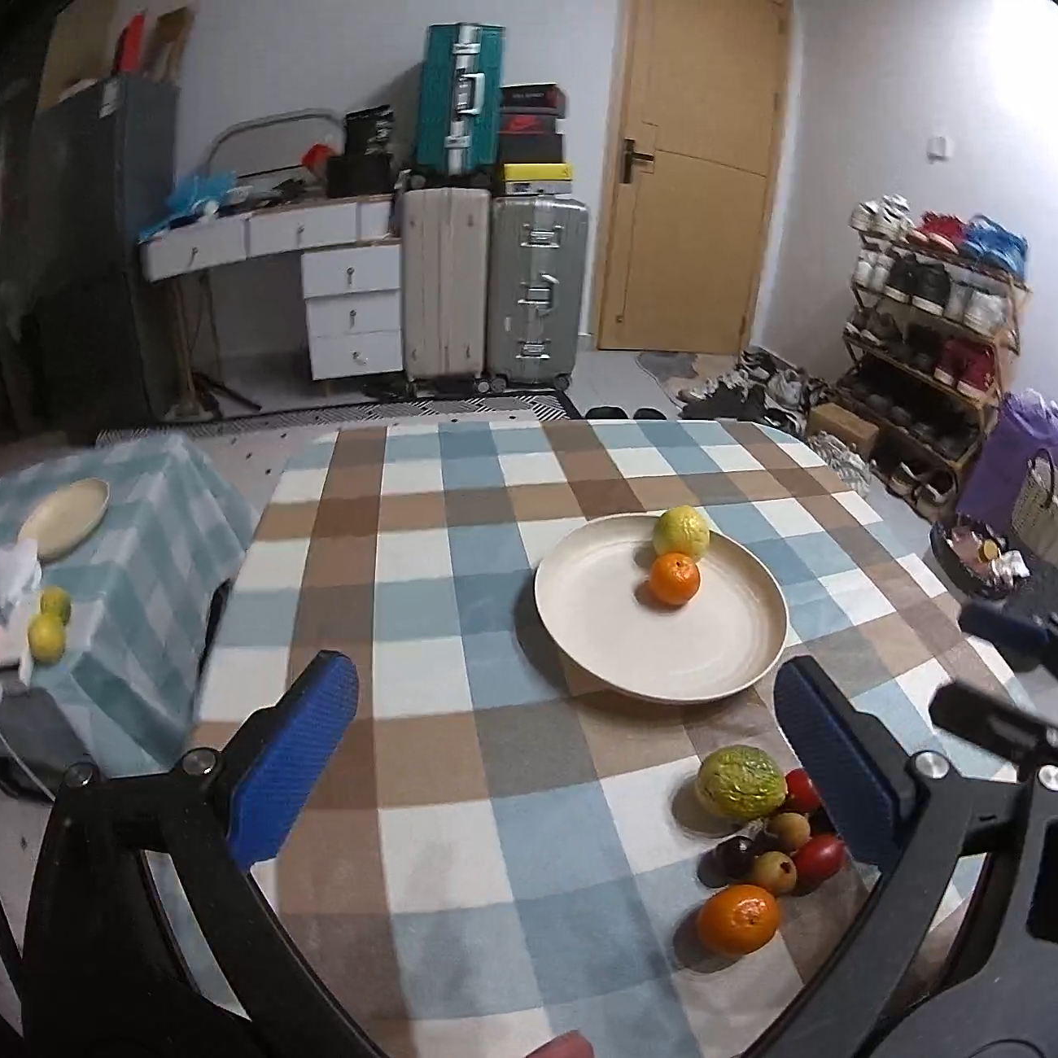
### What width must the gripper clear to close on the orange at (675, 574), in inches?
1.6 in.

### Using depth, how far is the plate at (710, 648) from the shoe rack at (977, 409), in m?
1.486 m.

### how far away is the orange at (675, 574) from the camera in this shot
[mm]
377 mm.

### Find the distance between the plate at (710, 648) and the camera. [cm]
35.7 cm.

